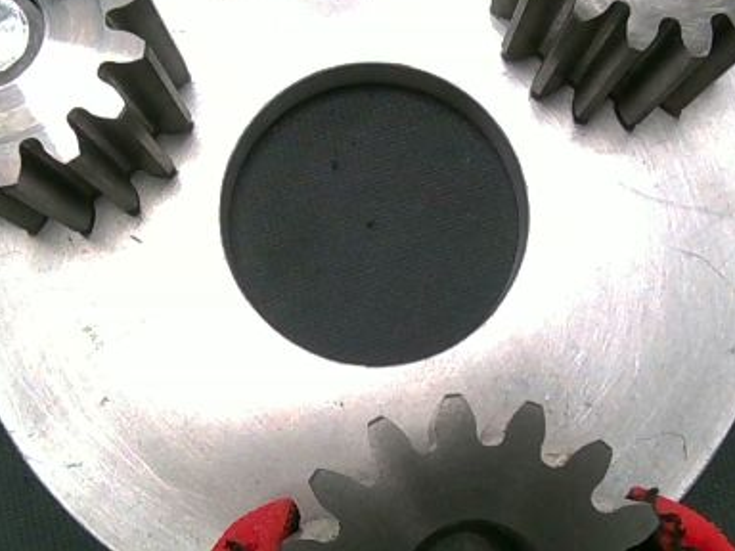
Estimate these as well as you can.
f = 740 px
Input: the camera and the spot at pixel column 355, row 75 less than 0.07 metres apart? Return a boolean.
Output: false
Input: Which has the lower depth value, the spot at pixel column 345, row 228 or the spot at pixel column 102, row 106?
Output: spot at pixel column 102, row 106
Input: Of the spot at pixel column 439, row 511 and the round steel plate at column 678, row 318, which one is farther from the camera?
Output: round steel plate at column 678, row 318
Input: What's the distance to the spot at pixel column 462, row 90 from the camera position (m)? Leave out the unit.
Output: 0.123
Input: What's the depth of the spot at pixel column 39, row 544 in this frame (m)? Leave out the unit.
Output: 0.119
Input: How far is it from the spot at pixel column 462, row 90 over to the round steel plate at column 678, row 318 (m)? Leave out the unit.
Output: 0.052
